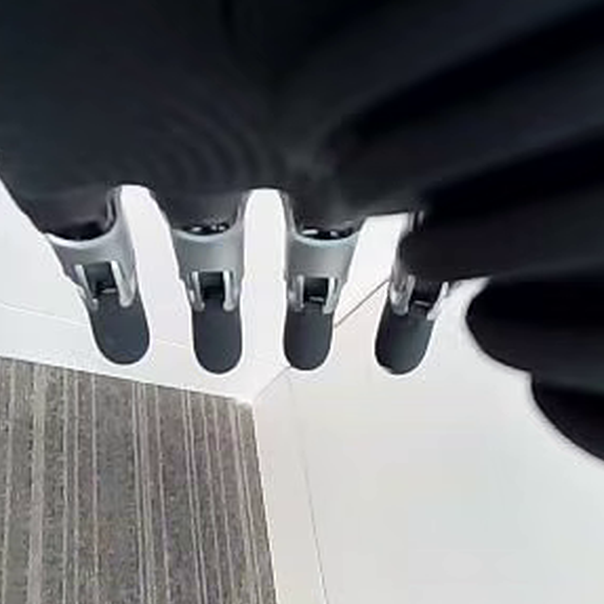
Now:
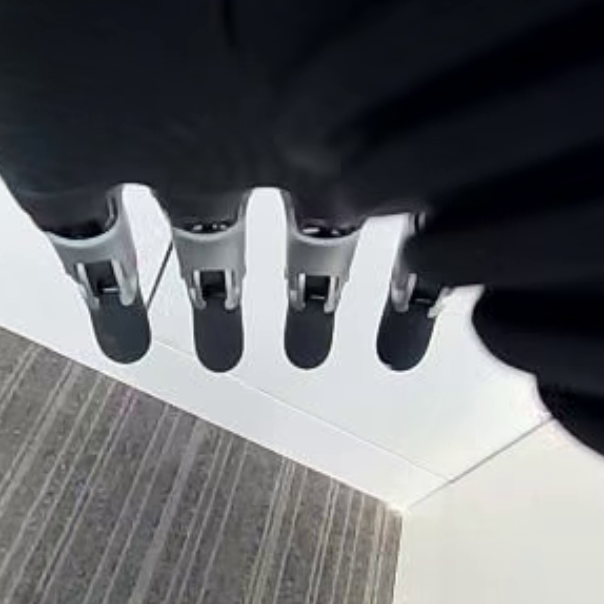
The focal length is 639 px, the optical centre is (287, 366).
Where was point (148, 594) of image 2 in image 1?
[45, 552]
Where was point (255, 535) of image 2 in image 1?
[128, 464]
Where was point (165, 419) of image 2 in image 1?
[5, 378]
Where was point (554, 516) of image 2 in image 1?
[392, 388]
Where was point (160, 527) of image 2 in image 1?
[35, 484]
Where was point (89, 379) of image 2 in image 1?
out of view
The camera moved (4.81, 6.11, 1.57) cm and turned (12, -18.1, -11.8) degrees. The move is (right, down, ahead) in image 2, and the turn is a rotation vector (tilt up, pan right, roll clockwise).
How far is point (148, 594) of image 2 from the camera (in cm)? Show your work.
In image 1: (45, 552)
Lens distortion: small
Corrected for the turn = (45, 552) rotated by (-12, 18.1, 11.8) degrees = (201, 653)
Parallax in y = 653 − 594 = 59 px
Pixels from centre = 653 − 366 = 287 px
Depth = (focal length × move down − pixels from centre × move ahead) / parallax = (639 × 6.11 − 287 × 1.57) / 59 = (3904.29 − 450.59) / 59 = 3453.7 / 59 = 58.5 cm
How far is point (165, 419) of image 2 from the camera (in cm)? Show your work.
In image 1: (5, 378)
Lens distortion: small
Corrected for the turn = (5, 378) rotated by (-12, 18.1, 11.8) degrees = (210, 473)
Parallax in y = 473 − 419 = 54 px
Pixels from centre = 473 − 366 = 107 px
Depth = (focal length × move down − pixels from centre × move ahead) / parallax = (639 × 6.11 − 107 × 1.57) / 54 = (3904.29 − 167.99) / 54 = 3736.3 / 54 = 69.2 cm
